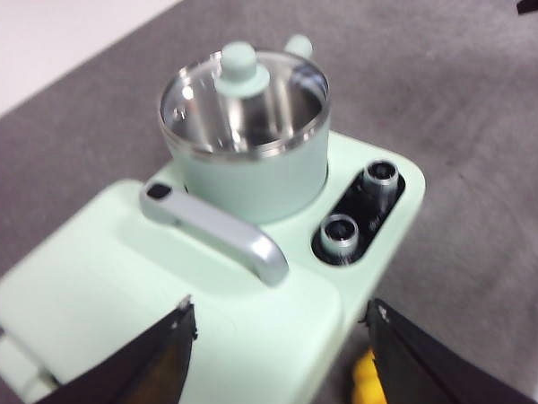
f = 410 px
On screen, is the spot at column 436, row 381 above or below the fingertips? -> below
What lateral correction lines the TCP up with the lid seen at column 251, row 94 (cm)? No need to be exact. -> 3 to the left
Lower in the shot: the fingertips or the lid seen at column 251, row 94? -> the fingertips
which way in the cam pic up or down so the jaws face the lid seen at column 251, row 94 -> up
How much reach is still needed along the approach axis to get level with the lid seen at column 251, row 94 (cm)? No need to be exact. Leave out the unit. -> 26
